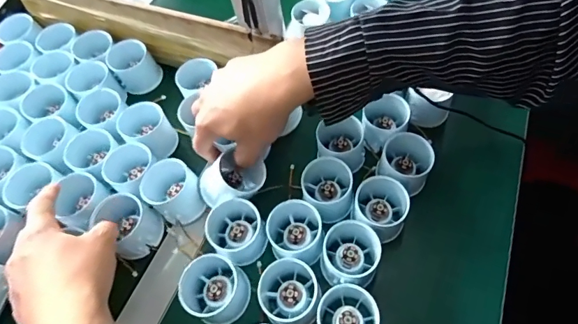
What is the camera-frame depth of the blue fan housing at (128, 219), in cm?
42.0
